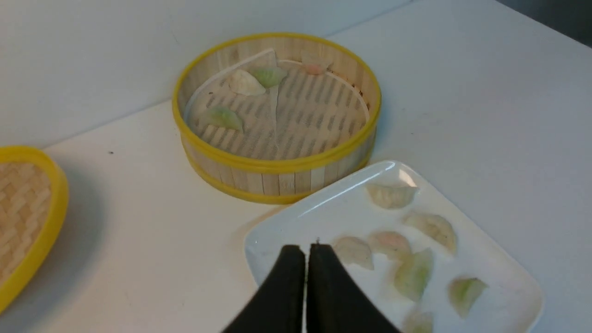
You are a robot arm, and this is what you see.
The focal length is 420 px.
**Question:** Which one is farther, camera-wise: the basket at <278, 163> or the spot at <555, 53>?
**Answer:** spot at <555, 53>

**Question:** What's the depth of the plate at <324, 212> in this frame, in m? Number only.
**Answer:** 0.469

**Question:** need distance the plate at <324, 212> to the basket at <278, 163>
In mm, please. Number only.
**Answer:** 81

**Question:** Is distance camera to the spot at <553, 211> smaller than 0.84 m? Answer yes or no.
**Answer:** yes

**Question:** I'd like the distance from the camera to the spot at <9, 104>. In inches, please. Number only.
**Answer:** 18.6

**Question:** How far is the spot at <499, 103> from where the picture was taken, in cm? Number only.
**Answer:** 61.5

